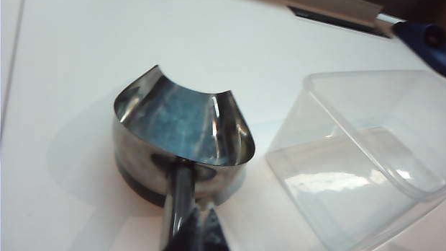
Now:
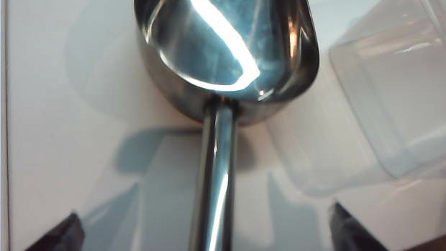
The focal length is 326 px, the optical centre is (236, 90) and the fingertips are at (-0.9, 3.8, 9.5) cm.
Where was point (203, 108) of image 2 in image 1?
[166, 174]
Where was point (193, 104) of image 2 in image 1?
[158, 174]
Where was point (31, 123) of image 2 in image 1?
[12, 203]
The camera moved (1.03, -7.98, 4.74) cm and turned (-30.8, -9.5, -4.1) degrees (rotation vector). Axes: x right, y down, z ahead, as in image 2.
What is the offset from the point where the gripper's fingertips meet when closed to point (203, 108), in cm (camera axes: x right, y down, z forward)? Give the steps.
Match in image 1: (166, 174)
Lens distortion: small
Without the rotation = (166, 174) rotated by (30.8, 9.5, 4.1) degrees = (222, -9)
Shift in y = -9 - 108 = -117 px
Pixels from centre = -9 - 90 = -99 px
Depth = (focal length * move down - pixels from centre * move ahead) / shift = (326 * (-7.98) - (-99) * 4.74) / (-117) = (-2601.48 - (-469.26)) / (-117) = -2132.22 / (-117) = 18.2 cm
Right of the camera = (x - centre x) * depth / focal length = (203 - 236) * 18.2 / 326 = -1.8 cm
Down from the camera = (y - centre y) * depth / focal length = (108 - 90) * 18.2 / 326 = 1.0 cm
Offset = (right, down, depth) - fingertips = (-1.8, 1.0, 18.2) - (-0.9, 3.8, 9.5) = (-0.9, -2.8, 8.7) cm
If I closed now, would that point be between the fingertips? no
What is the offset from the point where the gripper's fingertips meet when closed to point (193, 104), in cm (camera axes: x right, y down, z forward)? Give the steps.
Match in image 1: (158, 174)
Lens distortion: small
Without the rotation = (158, 174) rotated by (30.8, 9.5, 4.1) degrees = (215, -10)
Shift in y = -10 - 104 = -114 px
Pixels from centre = -10 - 90 = -100 px
Depth = (focal length * move down - pixels from centre * move ahead) / shift = (326 * (-7.98) - (-100) * 4.74) / (-114) = (-2601.48 - (-474)) / (-114) = -2127.48 / (-114) = 18.7 cm
Right of the camera = (x - centre x) * depth / focal length = (193 - 236) * 18.7 / 326 = -2.5 cm
Down from the camera = (y - centre y) * depth / focal length = (104 - 90) * 18.7 / 326 = 0.8 cm
Offset = (right, down, depth) - fingertips = (-2.5, 0.8, 18.7) - (-0.9, 3.8, 9.5) = (-1.6, -3.0, 9.2) cm
If I closed now, would that point be between the fingertips? no
